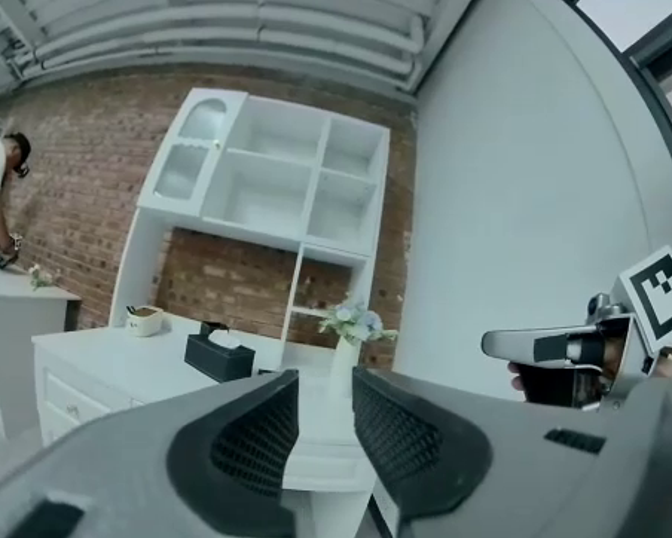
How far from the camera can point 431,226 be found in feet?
3.541

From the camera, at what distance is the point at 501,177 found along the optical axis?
67.9cm

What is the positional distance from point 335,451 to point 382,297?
2.678ft

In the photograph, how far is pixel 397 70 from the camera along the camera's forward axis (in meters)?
1.096

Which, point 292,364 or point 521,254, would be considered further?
point 292,364

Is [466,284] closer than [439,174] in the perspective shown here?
Yes

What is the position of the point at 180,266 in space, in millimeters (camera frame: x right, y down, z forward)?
(-781, -5, 985)

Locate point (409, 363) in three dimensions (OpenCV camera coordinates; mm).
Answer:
(355, 453, 1020)

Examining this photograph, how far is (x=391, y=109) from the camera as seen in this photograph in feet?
4.466

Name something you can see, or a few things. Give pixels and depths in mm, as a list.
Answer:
- box [219, 358]: 579 mm

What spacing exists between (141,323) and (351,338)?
78.4cm

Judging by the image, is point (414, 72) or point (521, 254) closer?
point (521, 254)

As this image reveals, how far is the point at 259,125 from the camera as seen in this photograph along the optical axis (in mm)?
1004

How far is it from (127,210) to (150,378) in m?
1.034

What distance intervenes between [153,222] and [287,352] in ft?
2.756

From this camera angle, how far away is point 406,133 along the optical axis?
1.354 meters

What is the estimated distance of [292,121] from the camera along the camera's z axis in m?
0.964

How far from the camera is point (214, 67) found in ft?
3.714
